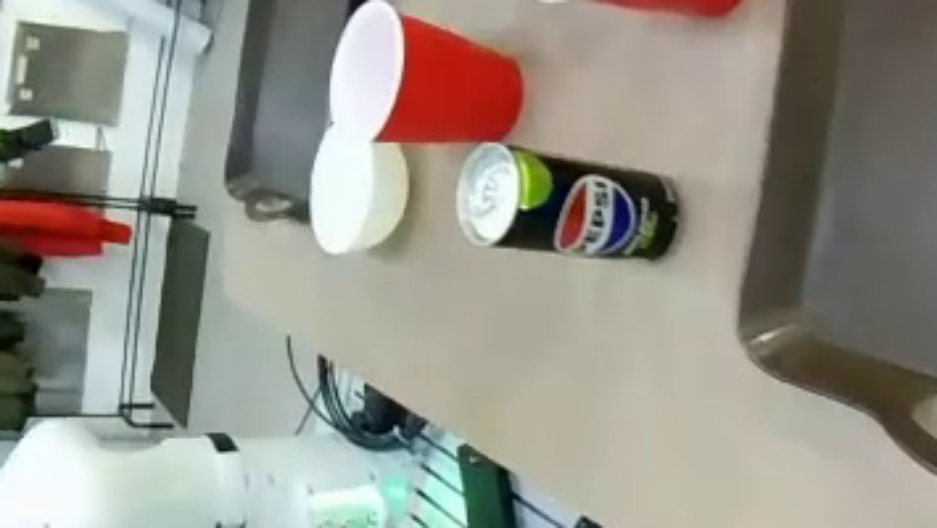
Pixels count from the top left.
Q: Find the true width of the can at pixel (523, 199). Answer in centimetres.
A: 4.7 centimeters
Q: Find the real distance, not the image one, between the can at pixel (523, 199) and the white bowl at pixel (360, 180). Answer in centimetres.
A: 33.0 centimeters
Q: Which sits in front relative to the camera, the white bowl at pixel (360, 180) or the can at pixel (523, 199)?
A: the can
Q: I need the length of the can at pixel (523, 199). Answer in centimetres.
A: 12.1 centimeters
